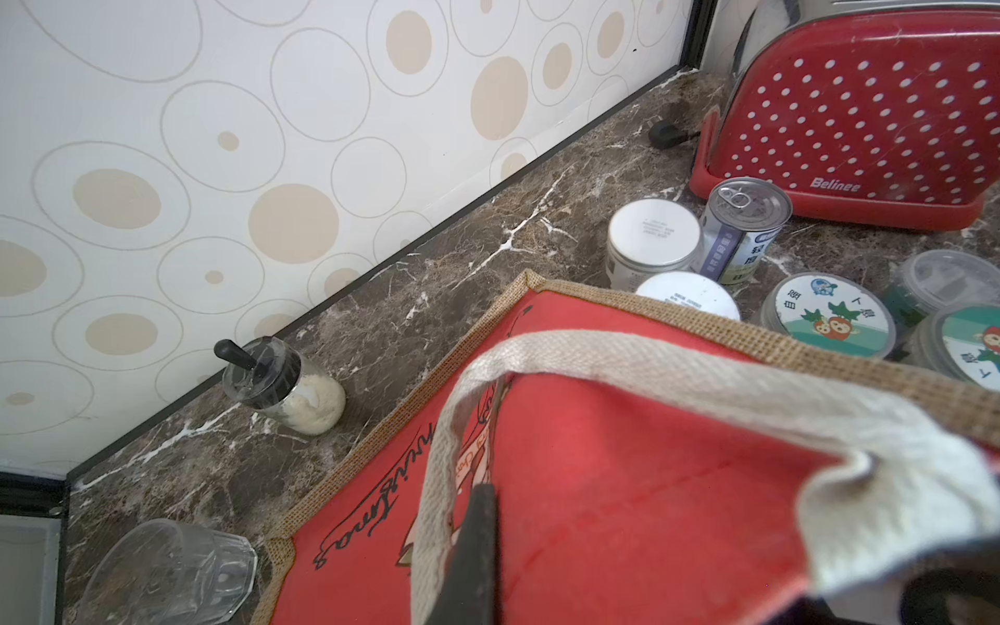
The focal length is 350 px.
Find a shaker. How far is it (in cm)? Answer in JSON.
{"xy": [272, 378], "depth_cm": 32.0}
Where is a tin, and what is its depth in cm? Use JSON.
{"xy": [748, 209], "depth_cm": 36.0}
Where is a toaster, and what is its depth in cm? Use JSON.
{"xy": [859, 115], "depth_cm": 33.8}
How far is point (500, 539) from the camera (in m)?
0.075
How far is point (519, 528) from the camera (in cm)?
7.7
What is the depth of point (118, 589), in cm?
28.5
